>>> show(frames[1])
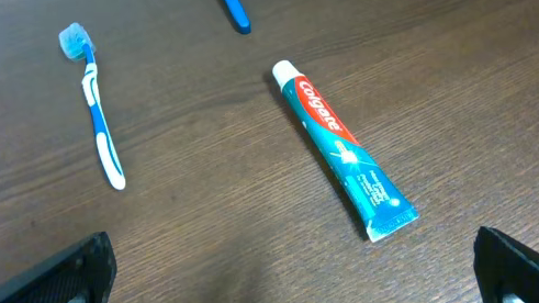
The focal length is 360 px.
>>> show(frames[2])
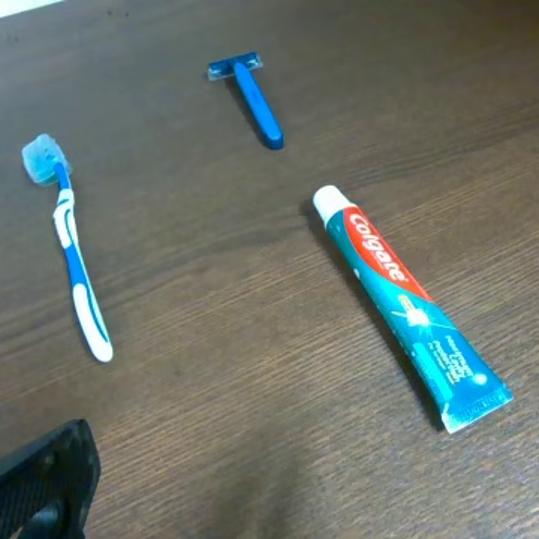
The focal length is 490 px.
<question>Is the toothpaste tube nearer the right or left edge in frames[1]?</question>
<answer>right</answer>
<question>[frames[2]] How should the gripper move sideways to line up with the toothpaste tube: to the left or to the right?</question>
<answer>right</answer>
